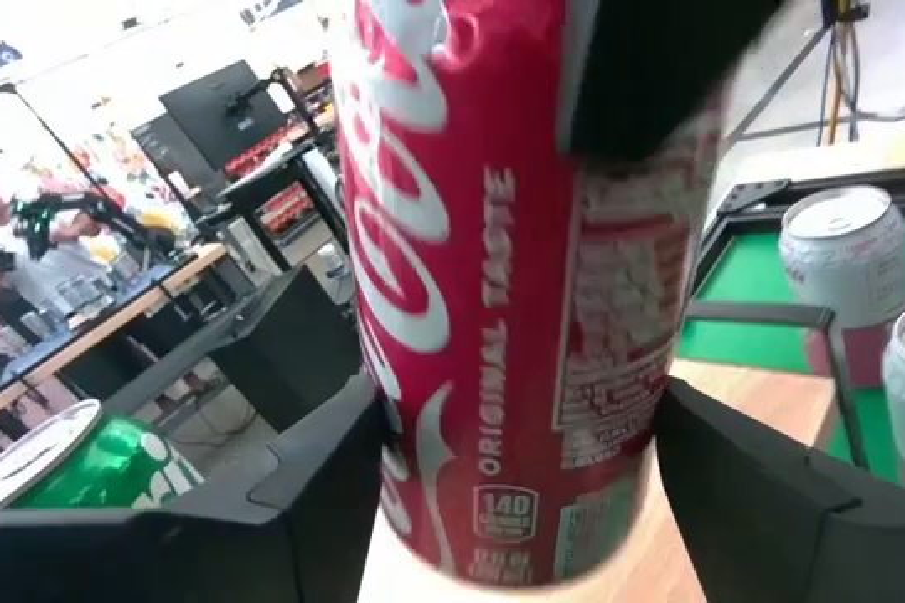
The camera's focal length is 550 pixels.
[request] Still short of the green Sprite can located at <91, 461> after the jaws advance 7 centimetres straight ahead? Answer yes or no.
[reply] no
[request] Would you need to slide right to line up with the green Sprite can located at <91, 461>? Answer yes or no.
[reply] no
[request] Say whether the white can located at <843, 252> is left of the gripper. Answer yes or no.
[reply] no
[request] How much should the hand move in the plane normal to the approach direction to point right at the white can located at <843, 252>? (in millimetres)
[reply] The in-plane displacement from the gripper axis to the white can located at <843, 252> amounts to 202 millimetres to the right and 20 millimetres down.
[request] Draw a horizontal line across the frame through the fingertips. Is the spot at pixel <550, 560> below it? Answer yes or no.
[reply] Yes.
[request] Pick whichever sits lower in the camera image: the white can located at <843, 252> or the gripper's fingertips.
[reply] The gripper's fingertips are lower in the camera image.
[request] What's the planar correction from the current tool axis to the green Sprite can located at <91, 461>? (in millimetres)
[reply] The gripper should go 125 millimetres to the left and 45 millimetres down.
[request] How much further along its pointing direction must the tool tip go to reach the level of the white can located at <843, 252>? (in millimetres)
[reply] 203 millimetres ahead.
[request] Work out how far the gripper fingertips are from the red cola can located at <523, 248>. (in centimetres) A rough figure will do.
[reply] Looks like 5 centimetres.
